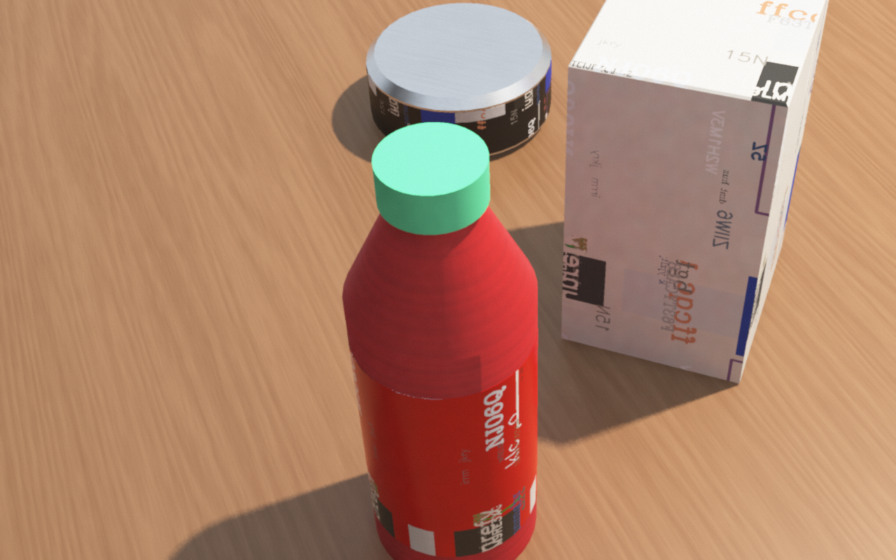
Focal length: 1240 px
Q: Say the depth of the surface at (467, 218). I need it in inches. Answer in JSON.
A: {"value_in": 12.4}
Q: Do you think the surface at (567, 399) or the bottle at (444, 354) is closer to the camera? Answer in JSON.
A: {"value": "bottle at (444, 354)"}
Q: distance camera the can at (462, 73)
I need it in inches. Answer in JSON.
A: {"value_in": 21.6}
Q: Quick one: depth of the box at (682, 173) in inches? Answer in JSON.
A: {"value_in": 15.8}
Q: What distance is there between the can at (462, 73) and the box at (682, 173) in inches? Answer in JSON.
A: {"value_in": 6.8}
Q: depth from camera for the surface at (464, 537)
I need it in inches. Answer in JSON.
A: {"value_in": 15.2}
